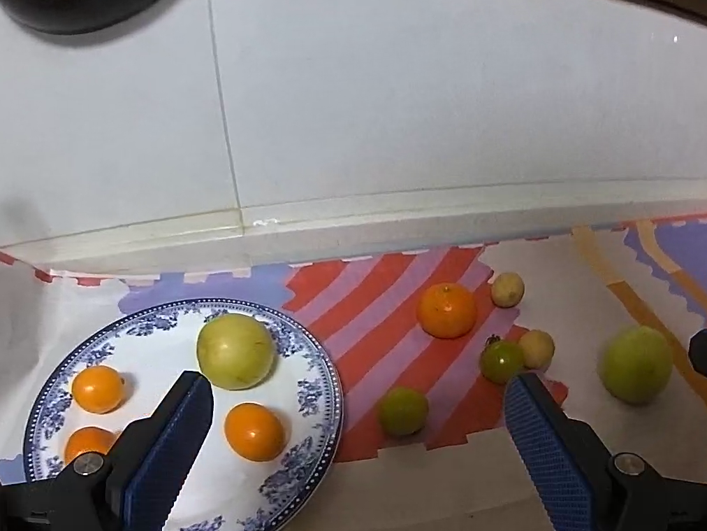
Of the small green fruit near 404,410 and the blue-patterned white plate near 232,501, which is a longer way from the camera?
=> The farther one is the small green fruit.
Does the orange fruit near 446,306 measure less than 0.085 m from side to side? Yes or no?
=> yes
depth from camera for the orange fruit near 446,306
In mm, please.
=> Its depth is about 291 mm.
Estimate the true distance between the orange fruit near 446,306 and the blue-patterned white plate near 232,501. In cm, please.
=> roughly 18.6 cm
